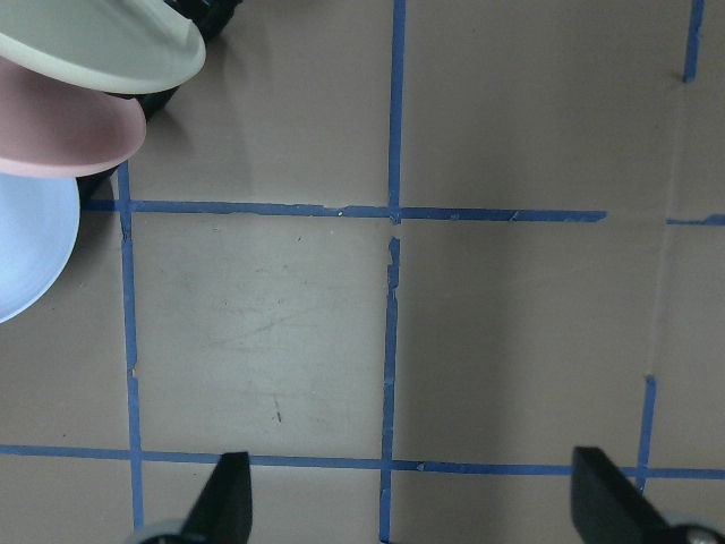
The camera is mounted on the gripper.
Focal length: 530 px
Seen from the camera, the point at x=180, y=195 lies at a depth of 46.8 centimetres.
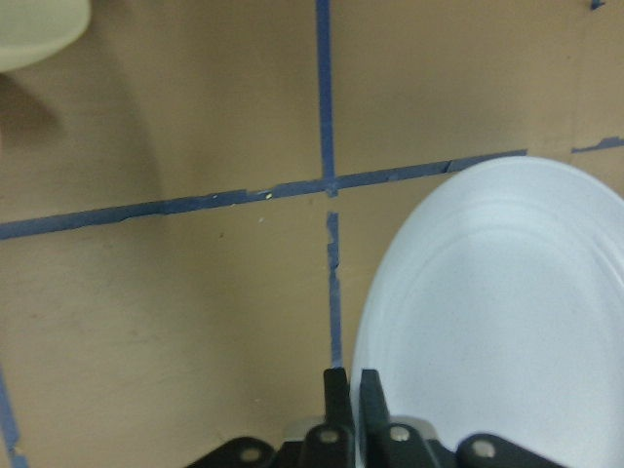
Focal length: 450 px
Seen from the camera, the point at x=190, y=432 lies at a depth of 35.7 centimetres.
